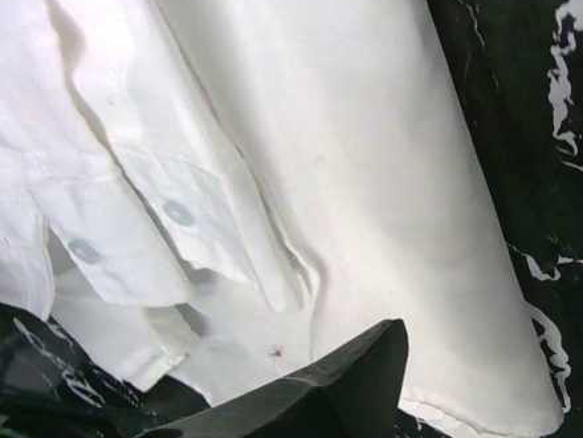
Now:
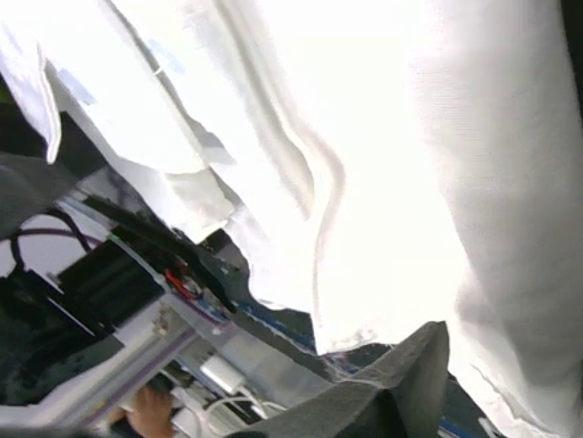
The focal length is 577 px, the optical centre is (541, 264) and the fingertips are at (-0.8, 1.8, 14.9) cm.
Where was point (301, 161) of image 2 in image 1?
[298, 267]
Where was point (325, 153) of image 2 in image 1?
[315, 260]
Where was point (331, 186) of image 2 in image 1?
[319, 283]
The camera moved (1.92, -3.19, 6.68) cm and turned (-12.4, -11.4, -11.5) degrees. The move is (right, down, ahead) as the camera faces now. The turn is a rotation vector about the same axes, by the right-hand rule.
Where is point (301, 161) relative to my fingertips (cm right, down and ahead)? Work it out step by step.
In image 1: (298, 267)
Lens distortion: small
Corrected for the turn = (298, 267) rotated by (12.4, 11.4, 11.5) degrees = (435, 108)
Parallax in x = 435 − 301 = 134 px
Pixels from centre = 435 − 541 = -106 px
Depth = (focal length × move right − pixels from centre × move ahead) ÷ parallax = (577 × 1.92 − (-106) × 6.68) ÷ 134 = (1107.84 − (-708.08)) ÷ 134 = 1815.92 ÷ 134 = 13.6 cm
Right of the camera = (x − centre x) × depth ÷ focal length = (301 − 541) × 13.6 ÷ 577 = -5.7 cm
Down from the camera = (y − centre y) × depth ÷ focal length = (161 − 264) × 13.6 ÷ 577 = -2.4 cm
Offset = (right, down, depth) − fingertips = (-5.7, -2.4, 13.6) − (-0.8, 1.8, 14.9) = (-4.9, -4.2, -1.3) cm
Would closing now pinch that exact spot? no
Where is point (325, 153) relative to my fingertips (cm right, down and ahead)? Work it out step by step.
In image 1: (315, 260)
Lens distortion: small
Corrected for the turn = (315, 260) rotated by (12.4, 11.4, 11.5) degrees = (452, 104)
Parallax in x = 452 − 325 = 127 px
Pixels from centre = 452 − 541 = -89 px
Depth = (focal length × move right − pixels from centre × move ahead) ÷ parallax = (577 × 1.92 − (-89) × 6.68) ÷ 127 = (1107.84 − (-594.52)) ÷ 127 = 1702.36 ÷ 127 = 13.4 cm
Right of the camera = (x − centre x) × depth ÷ focal length = (325 − 541) × 13.4 ÷ 577 = -5.0 cm
Down from the camera = (y − centre y) × depth ÷ focal length = (153 − 264) × 13.4 ÷ 577 = -2.6 cm
Offset = (right, down, depth) − fingertips = (-5.0, -2.6, 13.4) − (-0.8, 1.8, 14.9) = (-4.2, -4.4, -1.5) cm
Would closing now pinch that exact spot? no
